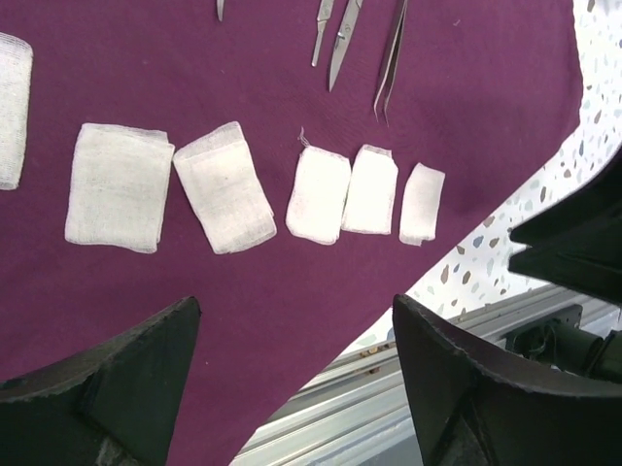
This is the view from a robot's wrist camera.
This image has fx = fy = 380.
Along the camera's viewing axis, pixel (161, 394) is 4.3 in out.
The scene depth at pixel (62, 75) is 7.3 in.
Between pixel (547, 342) and pixel (196, 274), the one more in the foreground is pixel (196, 274).
As for pixel (34, 41) and pixel (385, 352), the farther away is pixel (385, 352).
Measured from the camera, pixel (409, 124) is 12.7 in away.
The Euclidean distance from pixel (62, 75) to pixel (161, 394) measures 6.6 in.
